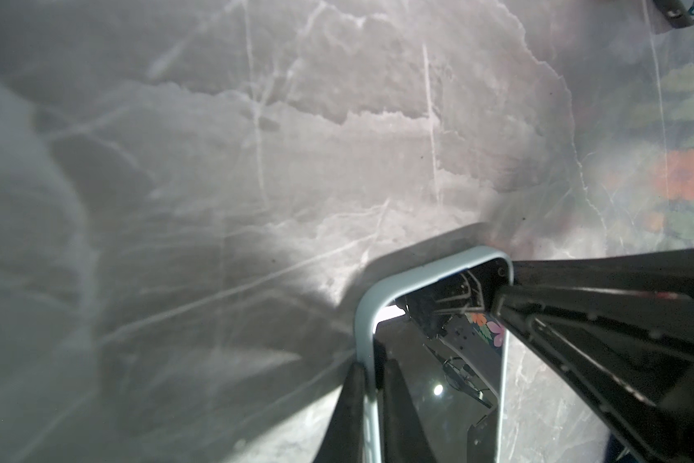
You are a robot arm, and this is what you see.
> In a per-half count of items, which half's total, left or right, does the black-edged case at (681, 20) add to?
Right
> Is a small leftward camera yaw a good way to centre the black-edged case at (681, 20)?
No
